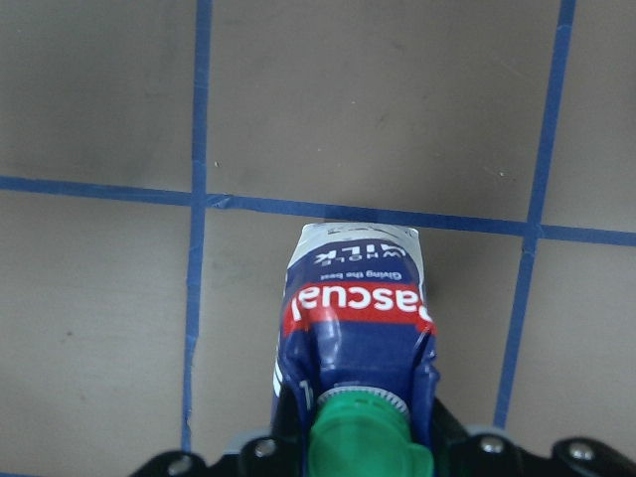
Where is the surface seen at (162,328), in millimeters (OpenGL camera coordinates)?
(-115, -65, -339)

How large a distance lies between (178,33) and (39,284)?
20.5cm

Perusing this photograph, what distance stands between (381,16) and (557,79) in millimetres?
123

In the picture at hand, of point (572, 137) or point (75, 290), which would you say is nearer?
point (572, 137)

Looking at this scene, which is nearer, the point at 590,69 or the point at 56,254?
the point at 590,69

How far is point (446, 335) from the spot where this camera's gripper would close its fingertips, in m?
0.19

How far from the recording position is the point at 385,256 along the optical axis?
0.18 meters

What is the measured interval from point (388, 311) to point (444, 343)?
20.6cm

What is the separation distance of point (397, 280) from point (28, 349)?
0.31 meters

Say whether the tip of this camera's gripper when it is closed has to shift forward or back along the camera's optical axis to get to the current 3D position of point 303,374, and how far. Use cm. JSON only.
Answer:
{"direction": "back", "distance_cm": 1.8}

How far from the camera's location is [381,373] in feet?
0.46

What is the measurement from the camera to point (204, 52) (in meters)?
0.30

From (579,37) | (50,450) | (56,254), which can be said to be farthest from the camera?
(50,450)

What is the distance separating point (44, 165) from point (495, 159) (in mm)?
310

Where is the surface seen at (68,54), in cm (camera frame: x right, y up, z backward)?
(-16.7, 12.4, -30.6)

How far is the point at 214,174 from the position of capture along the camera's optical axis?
1.042 feet

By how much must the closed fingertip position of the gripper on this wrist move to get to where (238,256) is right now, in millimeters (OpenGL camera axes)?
(-69, 46, -167)

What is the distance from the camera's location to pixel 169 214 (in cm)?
32.4

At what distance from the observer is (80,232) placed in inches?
12.89

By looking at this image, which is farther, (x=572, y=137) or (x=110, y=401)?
(x=110, y=401)

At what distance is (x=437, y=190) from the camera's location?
1.036 feet

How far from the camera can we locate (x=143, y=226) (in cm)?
32.5

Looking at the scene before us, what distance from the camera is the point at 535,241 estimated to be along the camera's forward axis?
32.0cm

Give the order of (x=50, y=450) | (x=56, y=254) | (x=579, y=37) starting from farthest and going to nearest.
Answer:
(x=50, y=450)
(x=56, y=254)
(x=579, y=37)

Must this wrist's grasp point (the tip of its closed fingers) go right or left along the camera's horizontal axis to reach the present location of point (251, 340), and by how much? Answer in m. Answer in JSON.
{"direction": "left", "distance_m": 0.062}

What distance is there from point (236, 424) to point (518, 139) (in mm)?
290

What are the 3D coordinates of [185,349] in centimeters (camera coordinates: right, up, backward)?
(-9.9, -8.1, -34.2)
